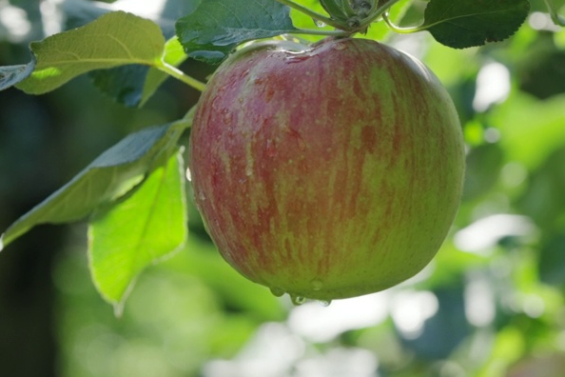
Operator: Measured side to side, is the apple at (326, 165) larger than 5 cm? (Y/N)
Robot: Y.
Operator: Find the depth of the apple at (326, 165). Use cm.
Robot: Around 43.3 cm.
